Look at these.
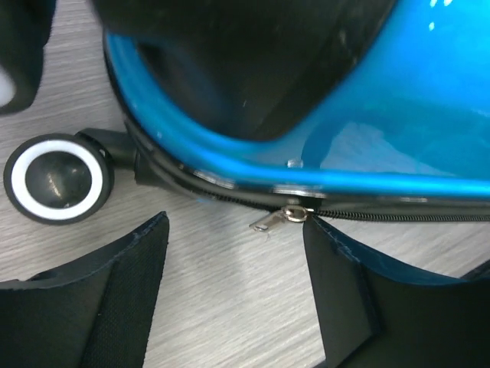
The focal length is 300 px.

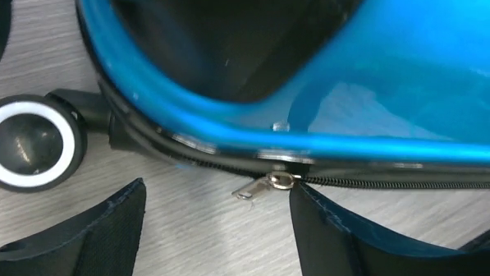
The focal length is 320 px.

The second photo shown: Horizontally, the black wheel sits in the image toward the left.
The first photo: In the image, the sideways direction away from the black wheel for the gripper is right.
